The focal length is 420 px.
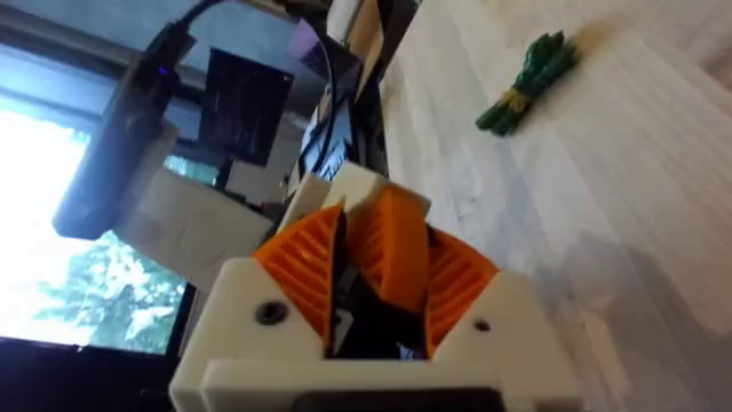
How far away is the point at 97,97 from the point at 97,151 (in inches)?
135.42

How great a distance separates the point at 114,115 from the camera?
0.243 m

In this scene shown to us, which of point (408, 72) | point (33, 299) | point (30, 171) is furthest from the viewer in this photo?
point (30, 171)

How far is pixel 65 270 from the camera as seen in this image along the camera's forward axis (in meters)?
2.919

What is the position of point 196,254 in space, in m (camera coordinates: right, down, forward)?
(-0.106, 0.033, 0.253)

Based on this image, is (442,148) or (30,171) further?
(30,171)

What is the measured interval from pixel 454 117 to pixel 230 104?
1.597 metres

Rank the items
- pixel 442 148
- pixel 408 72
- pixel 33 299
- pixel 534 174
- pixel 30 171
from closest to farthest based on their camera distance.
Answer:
pixel 534 174, pixel 442 148, pixel 408 72, pixel 33 299, pixel 30 171

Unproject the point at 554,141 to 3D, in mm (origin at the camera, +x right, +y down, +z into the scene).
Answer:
(143, -46, 327)

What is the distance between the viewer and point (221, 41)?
2799mm

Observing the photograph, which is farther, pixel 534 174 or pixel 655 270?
pixel 534 174

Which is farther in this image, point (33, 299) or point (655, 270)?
point (33, 299)

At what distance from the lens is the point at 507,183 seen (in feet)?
1.204

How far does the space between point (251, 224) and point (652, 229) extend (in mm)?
230

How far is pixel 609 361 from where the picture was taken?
0.237 meters

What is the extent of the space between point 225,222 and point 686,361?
0.253 meters

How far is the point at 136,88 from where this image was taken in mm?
247

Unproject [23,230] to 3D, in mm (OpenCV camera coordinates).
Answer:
(-2426, 215, 2922)

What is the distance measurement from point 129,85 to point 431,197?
335 millimetres

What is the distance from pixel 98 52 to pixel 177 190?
127.91 inches

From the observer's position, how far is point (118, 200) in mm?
258

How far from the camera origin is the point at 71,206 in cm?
24.3

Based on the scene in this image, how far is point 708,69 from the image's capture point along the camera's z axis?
0.749ft
